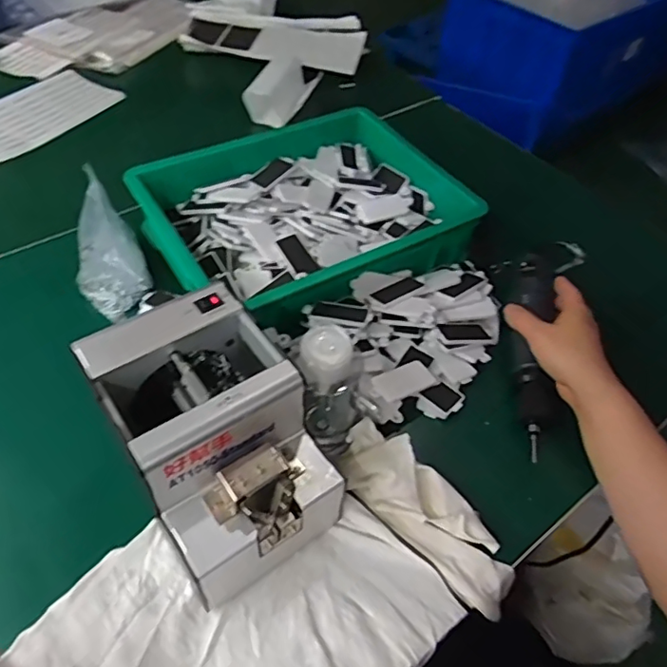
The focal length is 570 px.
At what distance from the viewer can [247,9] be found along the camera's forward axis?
1073 millimetres

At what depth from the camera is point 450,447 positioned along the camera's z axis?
0.54 m

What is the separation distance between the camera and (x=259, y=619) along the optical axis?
0.43 m

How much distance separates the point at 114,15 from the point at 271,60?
0.33m

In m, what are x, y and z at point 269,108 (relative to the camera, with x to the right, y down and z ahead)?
(-0.096, -0.336, 0.851)

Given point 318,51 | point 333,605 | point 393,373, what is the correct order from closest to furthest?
1. point 333,605
2. point 393,373
3. point 318,51

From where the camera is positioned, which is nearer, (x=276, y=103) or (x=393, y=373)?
(x=393, y=373)

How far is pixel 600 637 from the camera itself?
0.95 metres

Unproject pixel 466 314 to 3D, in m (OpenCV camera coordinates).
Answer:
(0.145, -0.020, 0.617)

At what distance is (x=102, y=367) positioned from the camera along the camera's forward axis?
40.2cm

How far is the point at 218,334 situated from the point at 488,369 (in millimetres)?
287

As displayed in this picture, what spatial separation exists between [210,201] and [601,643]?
94.0 centimetres

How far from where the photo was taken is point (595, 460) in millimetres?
513

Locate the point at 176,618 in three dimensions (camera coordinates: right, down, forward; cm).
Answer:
(-11.7, 21.2, 42.4)

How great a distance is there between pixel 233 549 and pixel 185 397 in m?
0.12

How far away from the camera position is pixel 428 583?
1.489ft

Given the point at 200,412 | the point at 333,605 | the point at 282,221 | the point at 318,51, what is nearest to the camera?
the point at 200,412

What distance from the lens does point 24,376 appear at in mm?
699

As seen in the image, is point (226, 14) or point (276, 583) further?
point (226, 14)

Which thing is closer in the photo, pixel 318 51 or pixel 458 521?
pixel 458 521

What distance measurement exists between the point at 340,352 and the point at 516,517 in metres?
0.23

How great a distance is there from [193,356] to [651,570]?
416 mm

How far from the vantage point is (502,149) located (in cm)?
92.0
